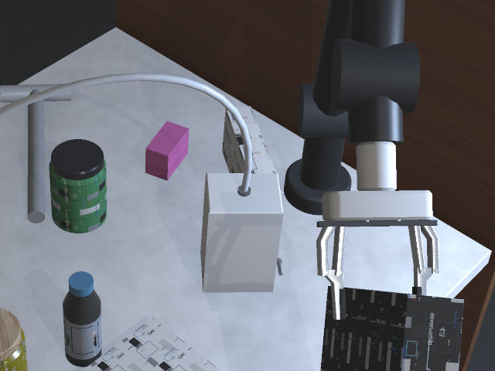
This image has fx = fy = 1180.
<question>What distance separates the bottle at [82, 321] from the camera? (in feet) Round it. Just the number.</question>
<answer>5</answer>
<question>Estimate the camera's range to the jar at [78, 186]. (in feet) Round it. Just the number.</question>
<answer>5</answer>
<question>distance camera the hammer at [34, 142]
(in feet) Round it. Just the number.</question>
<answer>6</answer>
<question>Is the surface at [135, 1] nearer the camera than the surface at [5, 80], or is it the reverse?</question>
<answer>surface at [135, 1]</answer>
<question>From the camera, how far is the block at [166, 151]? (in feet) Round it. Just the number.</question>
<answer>6</answer>
